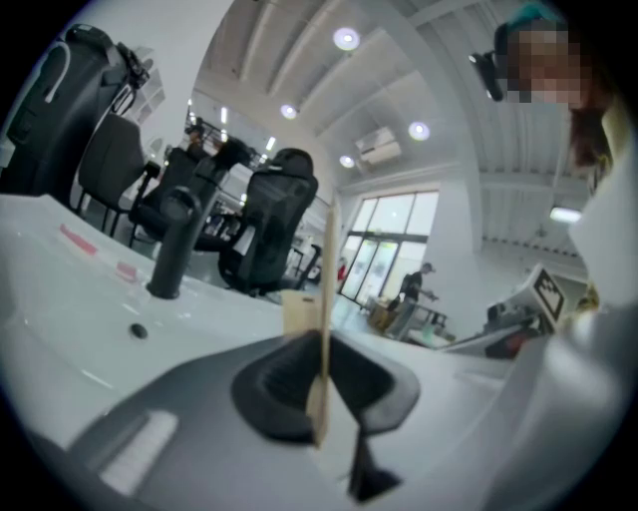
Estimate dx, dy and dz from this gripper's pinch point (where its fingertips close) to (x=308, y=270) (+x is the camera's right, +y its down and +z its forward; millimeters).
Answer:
(-87, 48, 833)

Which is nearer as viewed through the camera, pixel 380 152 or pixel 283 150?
pixel 283 150

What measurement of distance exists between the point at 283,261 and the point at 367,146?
205.12 inches

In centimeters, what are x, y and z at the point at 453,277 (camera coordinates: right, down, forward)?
(265.7, 46.1, 243.2)

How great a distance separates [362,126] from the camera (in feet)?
13.969

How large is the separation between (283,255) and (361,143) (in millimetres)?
5478

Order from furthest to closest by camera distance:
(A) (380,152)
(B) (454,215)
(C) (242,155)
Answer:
1. (A) (380,152)
2. (B) (454,215)
3. (C) (242,155)

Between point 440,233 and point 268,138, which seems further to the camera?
point 268,138

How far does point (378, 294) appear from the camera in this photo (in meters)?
4.083

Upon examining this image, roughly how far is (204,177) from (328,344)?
0.701 feet

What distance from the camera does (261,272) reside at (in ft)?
2.352

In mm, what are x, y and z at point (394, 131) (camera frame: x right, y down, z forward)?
(2174, -3680, 3443)

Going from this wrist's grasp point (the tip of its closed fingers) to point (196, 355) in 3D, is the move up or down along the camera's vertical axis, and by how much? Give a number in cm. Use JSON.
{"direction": "down", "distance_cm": 4.5}

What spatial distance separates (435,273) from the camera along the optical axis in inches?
108.97

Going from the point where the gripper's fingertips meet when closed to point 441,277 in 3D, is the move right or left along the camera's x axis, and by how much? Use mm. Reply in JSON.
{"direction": "right", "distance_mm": 2500}

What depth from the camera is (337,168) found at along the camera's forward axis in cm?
588.2

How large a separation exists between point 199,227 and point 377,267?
4747 mm

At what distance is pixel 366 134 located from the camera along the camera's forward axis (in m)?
4.553

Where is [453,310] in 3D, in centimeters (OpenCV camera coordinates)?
(250.6, 106.1, 220.7)

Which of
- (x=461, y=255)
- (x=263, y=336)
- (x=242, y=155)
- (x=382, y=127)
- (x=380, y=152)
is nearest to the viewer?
(x=242, y=155)

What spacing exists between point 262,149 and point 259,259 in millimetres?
5790

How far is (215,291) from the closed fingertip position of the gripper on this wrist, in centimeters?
20.5

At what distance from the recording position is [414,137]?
311.9 centimetres

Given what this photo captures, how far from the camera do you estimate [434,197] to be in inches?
145.46

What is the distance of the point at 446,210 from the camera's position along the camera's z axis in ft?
9.735

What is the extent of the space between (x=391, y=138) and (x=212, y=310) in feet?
17.781

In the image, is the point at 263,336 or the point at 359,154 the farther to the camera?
the point at 359,154
